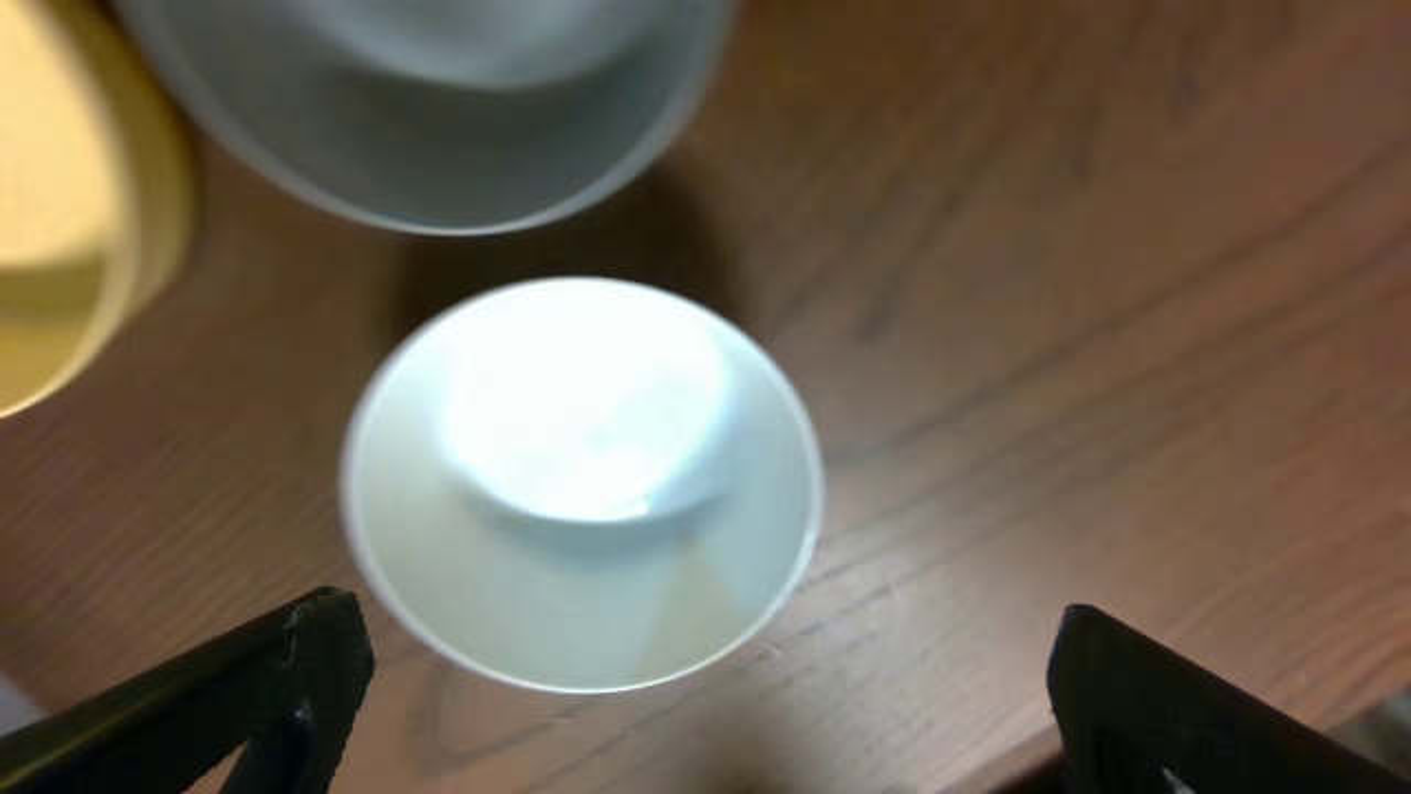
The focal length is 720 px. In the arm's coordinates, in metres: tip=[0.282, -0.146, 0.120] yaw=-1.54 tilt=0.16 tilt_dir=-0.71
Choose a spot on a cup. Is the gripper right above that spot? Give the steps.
Cup: at (580, 486)
Going straight down, the gripper lands at: (656, 378)
Gap right in the picture ≈ -0.024 m
Gap up in the picture ≈ -0.036 m
Picture right, in the arm's axes = (cos(yaw), sin(yaw)) = (cos(-1.54), sin(-1.54)) = (0.031, -1.000)
Picture up, in the arm's axes = (-sin(yaw), cos(yaw)) = (1.000, 0.031)
Move = gap right × picture right + gap up × picture up = -0.024 × (0.031, -1.000) + (-0.036) × (1.000, 0.031) = (-0.037, 0.023) m
Goal = tip + move = (0.282, -0.146) + (-0.037, 0.023) = (0.245, -0.123) m
Length of the move = √((-0.037)² + 0.023²) = 0.044 m
Lined up (within 0.02 m)? 0.044 ≥ 0.02, so no
